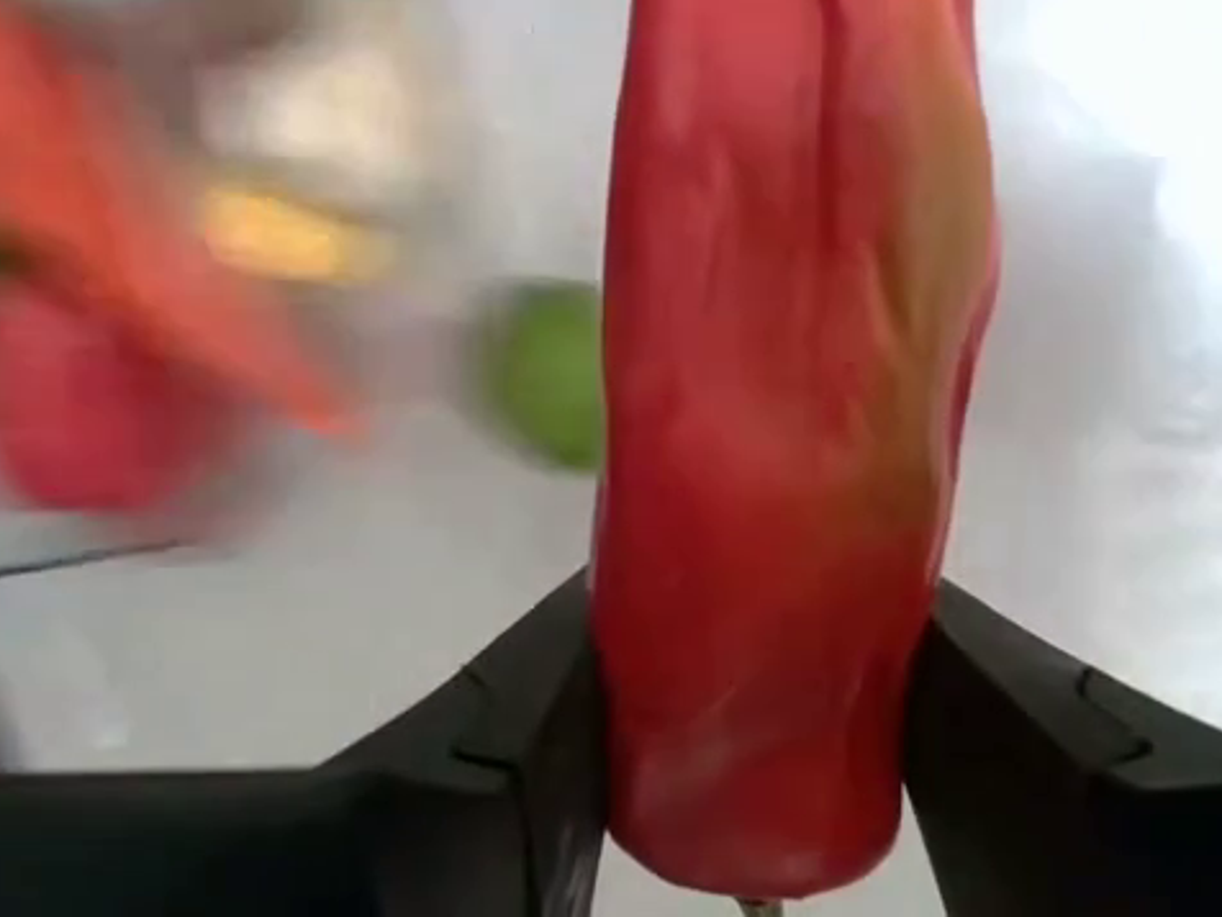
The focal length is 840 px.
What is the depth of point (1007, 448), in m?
0.199
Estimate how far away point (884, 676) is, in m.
0.082
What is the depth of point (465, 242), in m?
0.237
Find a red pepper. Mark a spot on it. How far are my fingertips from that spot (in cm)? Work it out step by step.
Where the fingertips would meet: at (745, 602), depth: about 10.9 cm
Red pepper: at (774, 738), depth: about 8.2 cm
Forward = object depth - fingertip depth = 8.2 - 10.9 = -2.7 cm
Right of the fingertips: about 0.0 cm
Down from the fingertips: about 0.9 cm
Straight-line distance = sqrt(forward^2 + right^2 + down^2) = sqrt((-2.7)^2 + 0.0^2 + 0.9^2) = 2.8 cm
